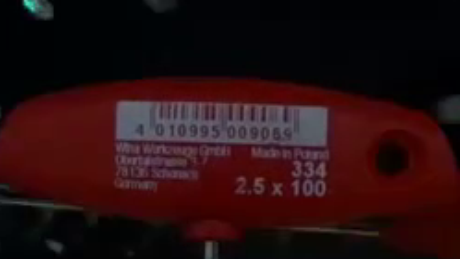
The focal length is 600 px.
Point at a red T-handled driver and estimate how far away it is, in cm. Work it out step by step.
Pixel: (222, 156)
Opposite edges: (224, 78), (224, 237)
Apparent size = 237 - 78 = 159 px
Actual size ≈ 2.6 cm
Depth = focal length × actual size / apparent size = 600 × 2.6 / 159 = 9.8 cm
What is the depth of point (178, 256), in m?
0.201
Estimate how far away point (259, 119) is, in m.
0.094
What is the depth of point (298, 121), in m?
0.094
